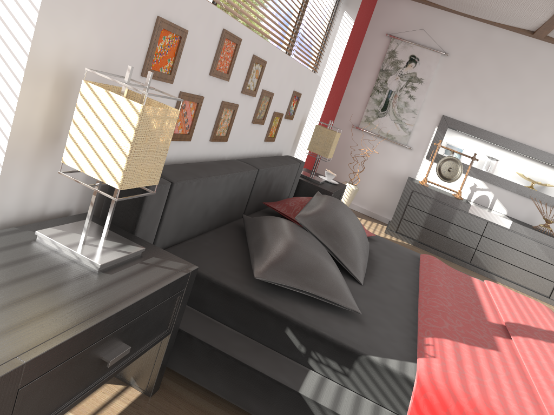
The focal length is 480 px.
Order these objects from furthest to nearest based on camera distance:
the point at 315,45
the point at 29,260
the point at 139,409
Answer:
the point at 315,45, the point at 139,409, the point at 29,260

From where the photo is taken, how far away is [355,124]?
5541 mm

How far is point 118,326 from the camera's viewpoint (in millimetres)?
1079

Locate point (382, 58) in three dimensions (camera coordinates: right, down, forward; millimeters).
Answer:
(1182, -1671, 5360)

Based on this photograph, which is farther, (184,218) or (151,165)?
(184,218)

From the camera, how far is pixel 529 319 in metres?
2.44

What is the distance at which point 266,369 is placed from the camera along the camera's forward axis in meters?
1.49

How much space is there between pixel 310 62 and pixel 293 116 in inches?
45.6

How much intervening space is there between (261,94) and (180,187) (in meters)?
1.13

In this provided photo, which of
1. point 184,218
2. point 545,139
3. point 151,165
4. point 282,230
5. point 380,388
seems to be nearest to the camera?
point 151,165

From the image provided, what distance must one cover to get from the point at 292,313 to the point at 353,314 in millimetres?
303

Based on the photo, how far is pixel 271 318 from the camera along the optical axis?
63.4 inches

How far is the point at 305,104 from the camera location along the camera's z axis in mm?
3665

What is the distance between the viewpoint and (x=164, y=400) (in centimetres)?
148

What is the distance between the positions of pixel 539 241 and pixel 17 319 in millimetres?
4808

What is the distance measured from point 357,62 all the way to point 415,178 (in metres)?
1.46

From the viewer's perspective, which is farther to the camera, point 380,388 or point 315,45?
point 315,45

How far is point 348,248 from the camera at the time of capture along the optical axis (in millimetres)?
2231

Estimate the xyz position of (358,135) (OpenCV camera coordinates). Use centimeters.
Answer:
(95, -83, 554)

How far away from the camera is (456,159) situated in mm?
4965

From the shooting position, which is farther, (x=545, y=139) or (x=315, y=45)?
(x=545, y=139)

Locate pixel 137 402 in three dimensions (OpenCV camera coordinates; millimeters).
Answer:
(-416, 584, 1432)

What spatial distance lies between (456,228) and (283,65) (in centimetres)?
286
